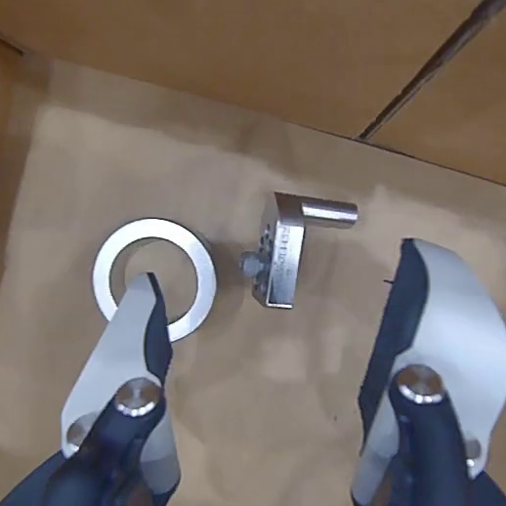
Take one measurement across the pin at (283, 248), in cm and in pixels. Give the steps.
Actual size ≈ 4.4 cm
Endpoints: (252, 291), (320, 199)
Size in the image = √((320 - 252)² + (291 - 199)²) = 114 px
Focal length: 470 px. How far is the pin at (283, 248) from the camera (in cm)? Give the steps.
Distance from the camera = focal length · actual size / size in the image = 470 · 4.4 / 114 = 18.1 cm
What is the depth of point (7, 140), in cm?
19.6
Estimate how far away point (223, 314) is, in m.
0.196
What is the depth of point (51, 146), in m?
0.194
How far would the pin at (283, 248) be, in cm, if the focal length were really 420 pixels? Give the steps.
Distance from the camera = focal length · actual size / size in the image = 420 · 4.4 / 114 = 16.2 cm
